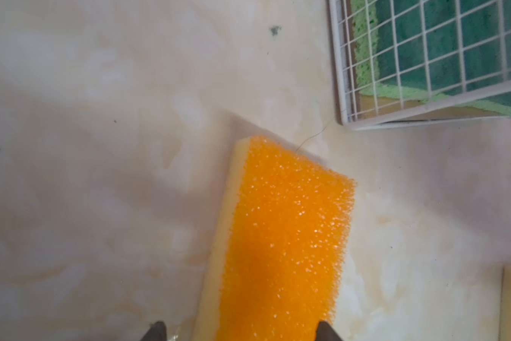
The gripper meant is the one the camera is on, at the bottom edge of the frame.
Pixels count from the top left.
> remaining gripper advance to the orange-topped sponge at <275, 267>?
Close to 0.027m.
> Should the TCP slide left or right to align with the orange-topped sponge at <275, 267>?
Right, judging by the image.
